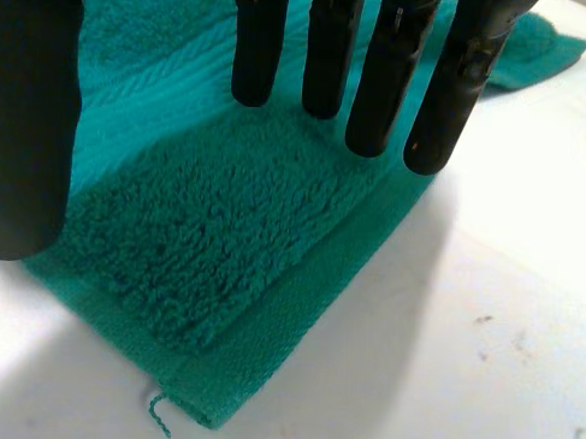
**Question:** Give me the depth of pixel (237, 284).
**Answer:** 11.9cm

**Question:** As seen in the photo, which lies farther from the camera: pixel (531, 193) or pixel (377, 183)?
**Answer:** Pixel (531, 193)

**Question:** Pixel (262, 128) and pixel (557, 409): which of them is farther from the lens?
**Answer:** Pixel (262, 128)

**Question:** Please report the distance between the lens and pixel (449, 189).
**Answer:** 18.2cm

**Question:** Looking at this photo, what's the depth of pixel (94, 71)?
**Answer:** 16.0cm

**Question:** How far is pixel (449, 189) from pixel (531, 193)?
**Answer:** 4.2cm

